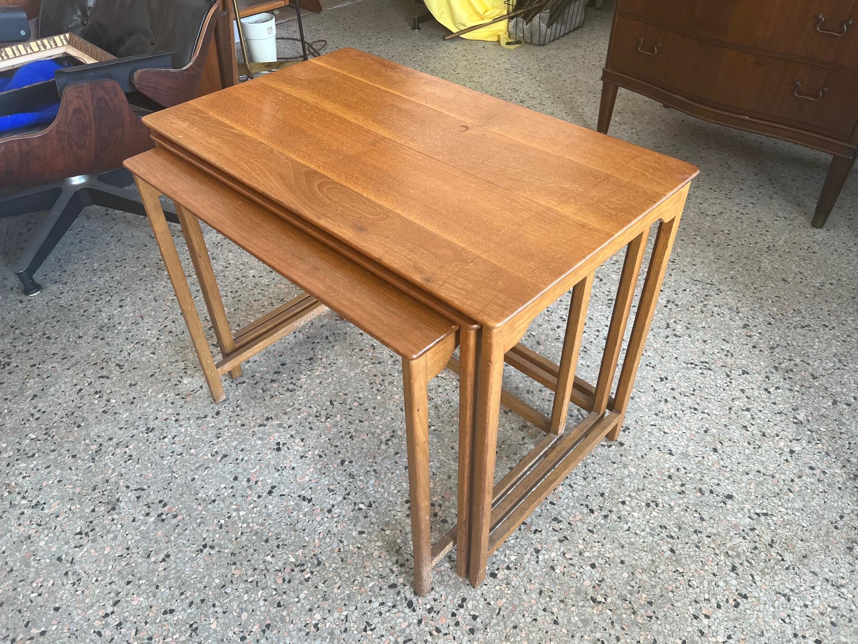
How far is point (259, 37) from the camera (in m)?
2.920
